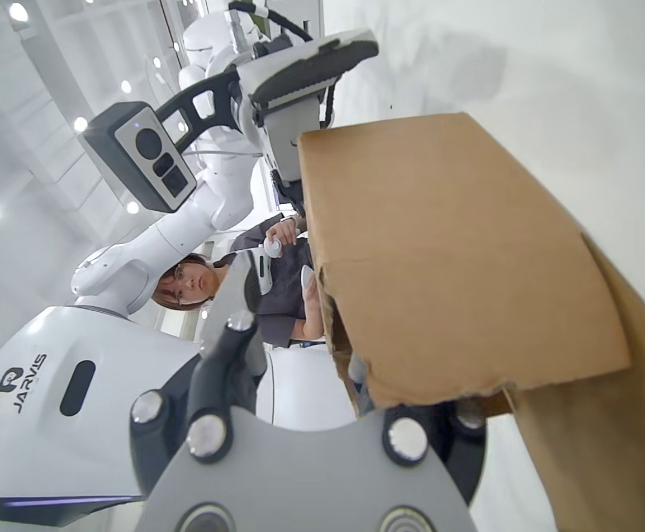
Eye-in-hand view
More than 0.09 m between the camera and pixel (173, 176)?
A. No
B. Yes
B. Yes
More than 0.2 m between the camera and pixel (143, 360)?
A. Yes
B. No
A. Yes
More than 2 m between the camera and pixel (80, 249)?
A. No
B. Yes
B. Yes
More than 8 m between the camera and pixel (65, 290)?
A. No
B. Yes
A. No
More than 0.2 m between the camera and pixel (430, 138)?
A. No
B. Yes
A. No
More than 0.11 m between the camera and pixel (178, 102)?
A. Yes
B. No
A. Yes
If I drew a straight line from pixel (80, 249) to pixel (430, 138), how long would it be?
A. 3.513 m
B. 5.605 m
B. 5.605 m
